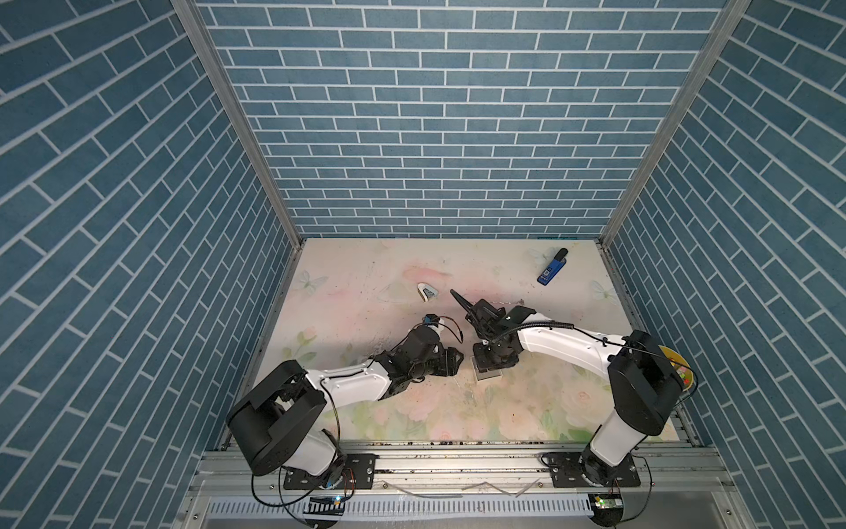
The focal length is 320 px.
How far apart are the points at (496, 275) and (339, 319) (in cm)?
54.8
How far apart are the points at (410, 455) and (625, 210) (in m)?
1.05
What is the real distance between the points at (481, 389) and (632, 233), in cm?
75.1
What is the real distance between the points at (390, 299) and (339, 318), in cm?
17.1
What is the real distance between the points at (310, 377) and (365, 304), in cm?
58.2
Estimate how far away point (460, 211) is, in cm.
117.8
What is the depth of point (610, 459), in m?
0.63
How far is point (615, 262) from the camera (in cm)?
124.0
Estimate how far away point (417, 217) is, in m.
1.20
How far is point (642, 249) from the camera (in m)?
1.06
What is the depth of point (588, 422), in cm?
83.5
